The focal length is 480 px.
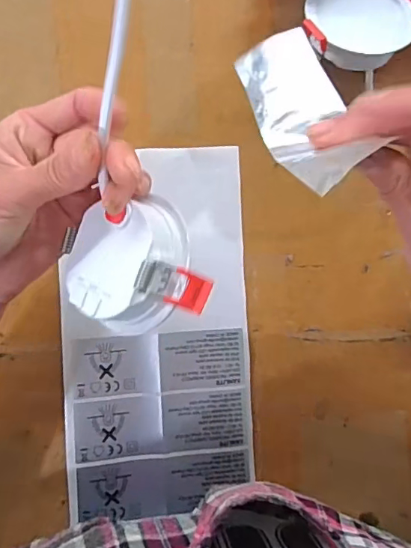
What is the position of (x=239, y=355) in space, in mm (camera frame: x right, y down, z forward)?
(24, 57, 348)

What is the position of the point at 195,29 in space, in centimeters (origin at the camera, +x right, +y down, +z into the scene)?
(-0.7, -17.2, 32.6)

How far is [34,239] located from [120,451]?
0.166 m

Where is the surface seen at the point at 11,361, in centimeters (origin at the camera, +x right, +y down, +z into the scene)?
(-13.0, 5.8, 32.3)

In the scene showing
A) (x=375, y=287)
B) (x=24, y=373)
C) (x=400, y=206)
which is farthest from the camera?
(x=375, y=287)

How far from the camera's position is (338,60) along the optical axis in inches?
12.45

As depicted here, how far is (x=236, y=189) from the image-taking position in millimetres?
340

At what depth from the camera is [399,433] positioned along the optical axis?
0.380 metres

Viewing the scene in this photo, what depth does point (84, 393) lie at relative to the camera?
32.9cm

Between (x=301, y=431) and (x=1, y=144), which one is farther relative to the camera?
(x=301, y=431)

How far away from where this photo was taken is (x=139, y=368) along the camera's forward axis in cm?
33.8

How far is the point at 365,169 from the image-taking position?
0.219 meters

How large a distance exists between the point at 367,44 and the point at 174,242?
7.58 inches

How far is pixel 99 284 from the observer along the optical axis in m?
0.234

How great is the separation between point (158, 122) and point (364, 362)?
23.0 cm

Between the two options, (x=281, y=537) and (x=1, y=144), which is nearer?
(x=1, y=144)

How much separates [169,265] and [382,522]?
0.923ft

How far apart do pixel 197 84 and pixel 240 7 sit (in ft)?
0.210

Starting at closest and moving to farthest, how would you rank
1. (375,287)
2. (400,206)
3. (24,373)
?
(400,206) < (24,373) < (375,287)

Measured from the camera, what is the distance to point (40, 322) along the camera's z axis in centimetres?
32.3

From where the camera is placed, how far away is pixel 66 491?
33.5cm

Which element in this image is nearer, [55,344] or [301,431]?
[55,344]

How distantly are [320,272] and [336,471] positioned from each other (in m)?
0.146
